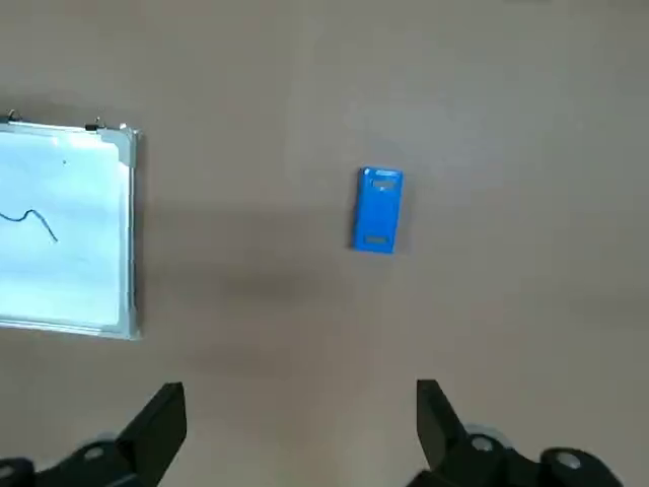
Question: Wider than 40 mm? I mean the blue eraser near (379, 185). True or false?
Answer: True

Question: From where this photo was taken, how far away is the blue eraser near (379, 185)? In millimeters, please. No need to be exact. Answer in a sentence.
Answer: It's about 502 mm away.

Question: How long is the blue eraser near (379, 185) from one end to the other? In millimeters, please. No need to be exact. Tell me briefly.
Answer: 106 mm, roughly.

